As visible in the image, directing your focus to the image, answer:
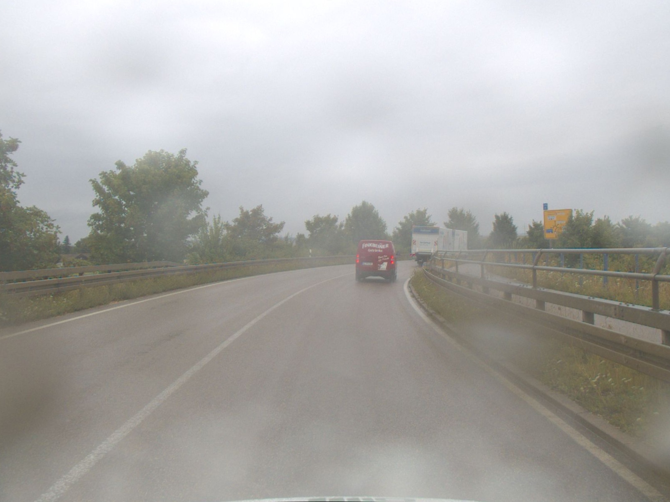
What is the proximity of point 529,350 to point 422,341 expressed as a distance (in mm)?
3442

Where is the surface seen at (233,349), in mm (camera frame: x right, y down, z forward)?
(-1542, 1415, 10199)

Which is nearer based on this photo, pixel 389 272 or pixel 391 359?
pixel 391 359

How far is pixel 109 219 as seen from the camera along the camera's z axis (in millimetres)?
32706

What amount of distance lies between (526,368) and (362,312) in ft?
27.8

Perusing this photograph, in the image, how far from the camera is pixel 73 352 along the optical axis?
9723 mm

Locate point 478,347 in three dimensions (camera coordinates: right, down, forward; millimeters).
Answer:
(2252, 1445, 10679)

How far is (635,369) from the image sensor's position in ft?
23.4

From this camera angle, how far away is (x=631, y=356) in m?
6.61

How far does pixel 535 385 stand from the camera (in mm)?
7625

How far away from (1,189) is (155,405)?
12543 millimetres

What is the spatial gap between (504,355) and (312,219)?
59286mm

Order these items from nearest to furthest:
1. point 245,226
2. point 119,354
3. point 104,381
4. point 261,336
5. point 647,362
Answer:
point 647,362 < point 104,381 < point 119,354 < point 261,336 < point 245,226

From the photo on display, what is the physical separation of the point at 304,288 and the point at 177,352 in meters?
15.6

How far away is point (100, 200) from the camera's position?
3301 centimetres

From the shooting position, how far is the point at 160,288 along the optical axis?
21.1 meters

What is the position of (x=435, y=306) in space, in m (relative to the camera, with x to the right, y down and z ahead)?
(2.40, 1.25, 16.19)

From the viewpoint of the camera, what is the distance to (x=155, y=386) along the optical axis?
7323 mm

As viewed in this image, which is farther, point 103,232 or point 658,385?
point 103,232

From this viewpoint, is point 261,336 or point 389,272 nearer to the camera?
point 261,336

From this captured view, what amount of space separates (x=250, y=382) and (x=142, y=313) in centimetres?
809

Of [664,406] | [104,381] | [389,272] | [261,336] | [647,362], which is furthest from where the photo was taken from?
[389,272]

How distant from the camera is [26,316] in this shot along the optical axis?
42.0 ft
